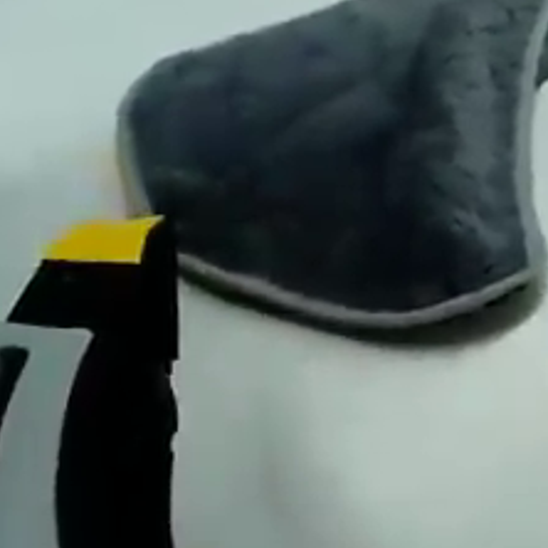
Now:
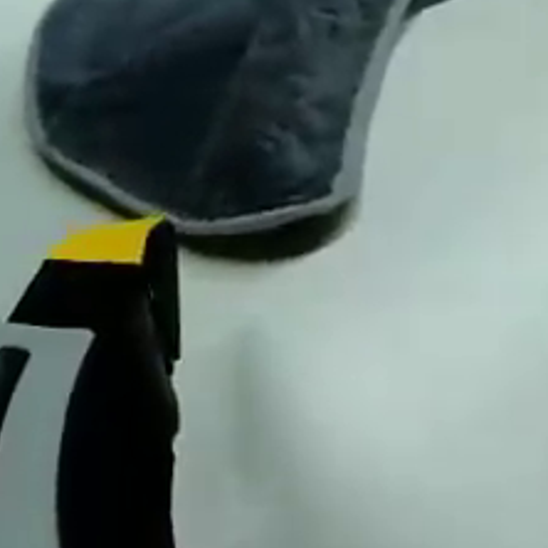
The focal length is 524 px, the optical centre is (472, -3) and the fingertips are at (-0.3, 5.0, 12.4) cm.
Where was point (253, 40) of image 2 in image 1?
[401, 124]
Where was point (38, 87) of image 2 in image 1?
[140, 182]
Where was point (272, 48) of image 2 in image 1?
[428, 129]
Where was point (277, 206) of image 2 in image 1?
[480, 286]
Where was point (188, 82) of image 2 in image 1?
[336, 171]
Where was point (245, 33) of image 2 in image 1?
[388, 116]
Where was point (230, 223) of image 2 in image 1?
[436, 310]
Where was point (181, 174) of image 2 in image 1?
[358, 267]
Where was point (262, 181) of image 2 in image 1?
[464, 264]
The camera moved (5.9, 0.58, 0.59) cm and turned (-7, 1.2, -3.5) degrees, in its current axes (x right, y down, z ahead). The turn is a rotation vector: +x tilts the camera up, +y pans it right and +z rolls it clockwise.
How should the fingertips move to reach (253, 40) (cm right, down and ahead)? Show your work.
Same point in image 1: (401, 124)
Lens distortion: too large to triangulate
Depth ≈ 21.5 cm
Right of the camera ≈ -9.6 cm
Down from the camera ≈ 1.9 cm
From the fingertips = (right, down, depth) - fingertips = (-9.6, 1.9, 21.5) - (-0.3, 5.0, 12.4) = (-9.3, -3.1, 9.1) cm
Would closing now pinch that exact spot? no
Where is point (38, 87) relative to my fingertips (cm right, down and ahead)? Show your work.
Same point in image 1: (140, 182)
Lens distortion: too large to triangulate
Depth ≈ 19.4 cm
Right of the camera ≈ -21.9 cm
Down from the camera ≈ 4.6 cm
From the fingertips = (right, down, depth) - fingertips = (-21.9, 4.6, 19.4) - (-0.3, 5.0, 12.4) = (-21.6, -0.4, 7.0) cm
Would closing now pinch that exact spot? no
